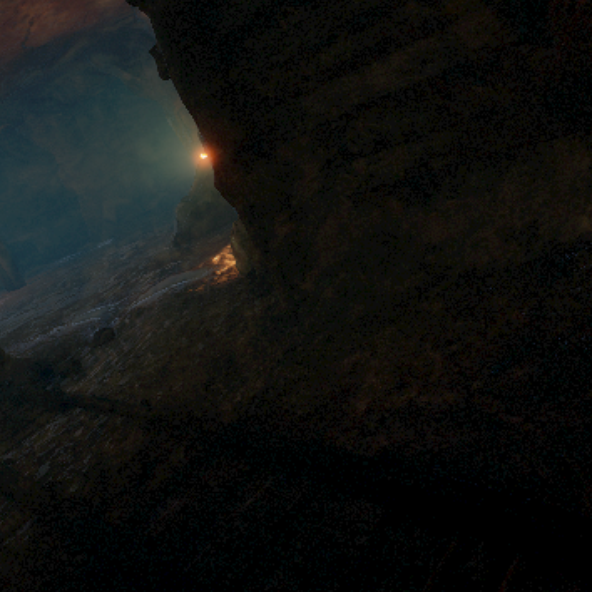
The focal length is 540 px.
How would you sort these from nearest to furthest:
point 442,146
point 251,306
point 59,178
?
point 442,146
point 251,306
point 59,178

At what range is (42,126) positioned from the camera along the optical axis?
57.3 ft

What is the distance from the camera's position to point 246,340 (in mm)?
4108

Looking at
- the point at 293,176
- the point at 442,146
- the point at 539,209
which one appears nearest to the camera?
the point at 442,146

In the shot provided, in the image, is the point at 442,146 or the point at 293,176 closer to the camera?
the point at 442,146

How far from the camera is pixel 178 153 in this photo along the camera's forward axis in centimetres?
2210

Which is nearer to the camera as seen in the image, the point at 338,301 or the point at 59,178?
the point at 338,301

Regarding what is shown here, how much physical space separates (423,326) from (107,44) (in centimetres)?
1356

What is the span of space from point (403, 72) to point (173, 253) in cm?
666

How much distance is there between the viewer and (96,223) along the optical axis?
740 inches

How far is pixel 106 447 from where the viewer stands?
3.39 metres

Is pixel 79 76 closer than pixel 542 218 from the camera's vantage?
No

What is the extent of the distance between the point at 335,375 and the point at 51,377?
369 centimetres

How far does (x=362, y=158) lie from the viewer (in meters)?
3.49

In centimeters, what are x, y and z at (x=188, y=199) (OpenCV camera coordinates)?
(-225, -207, 1101)

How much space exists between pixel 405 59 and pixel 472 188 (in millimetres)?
997

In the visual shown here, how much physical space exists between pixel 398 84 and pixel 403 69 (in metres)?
0.09

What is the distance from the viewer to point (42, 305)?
35.6 ft

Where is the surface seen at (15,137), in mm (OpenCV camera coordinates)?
(-10227, -5844, 18657)

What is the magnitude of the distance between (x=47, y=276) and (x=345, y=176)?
47.3ft

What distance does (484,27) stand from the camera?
9.06 feet

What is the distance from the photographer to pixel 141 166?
66.8ft

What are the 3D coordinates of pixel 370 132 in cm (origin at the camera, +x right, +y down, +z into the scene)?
(52, -113, 360)
